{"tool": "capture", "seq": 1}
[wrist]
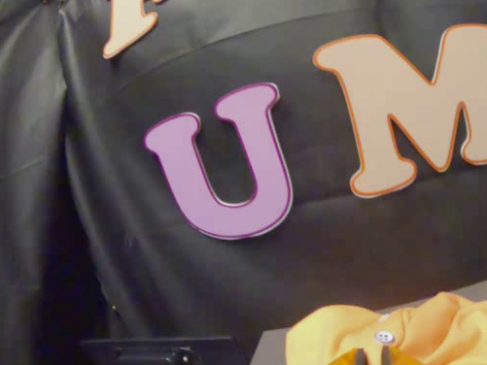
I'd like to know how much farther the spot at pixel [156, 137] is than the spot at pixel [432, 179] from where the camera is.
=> Roughly 0.179 m
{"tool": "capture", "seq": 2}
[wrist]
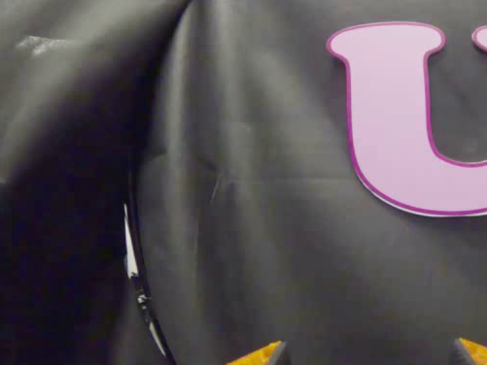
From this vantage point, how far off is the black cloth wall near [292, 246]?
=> Roughly 0.377 m
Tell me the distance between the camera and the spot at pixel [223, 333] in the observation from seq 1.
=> Roughly 0.682 m
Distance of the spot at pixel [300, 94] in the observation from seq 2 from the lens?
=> Roughly 0.396 m
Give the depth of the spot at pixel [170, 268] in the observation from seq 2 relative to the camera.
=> Roughly 0.359 m
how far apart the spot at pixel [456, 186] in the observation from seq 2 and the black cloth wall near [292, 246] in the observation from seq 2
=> Roughly 0.217 m
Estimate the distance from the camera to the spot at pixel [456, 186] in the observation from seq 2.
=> Roughly 0.310 m
